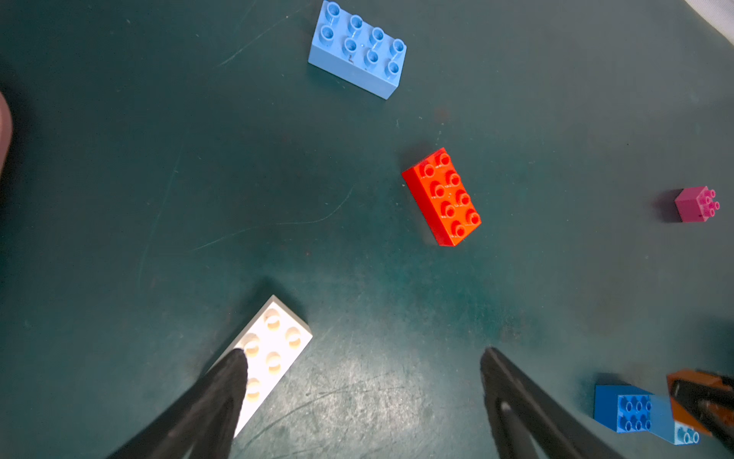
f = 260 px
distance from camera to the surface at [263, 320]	14.1 centimetres
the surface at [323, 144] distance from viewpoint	17.7 centimetres
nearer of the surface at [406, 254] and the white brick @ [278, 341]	the white brick @ [278, 341]
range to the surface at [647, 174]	30.7 centimetres
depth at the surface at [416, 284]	19.5 centimetres
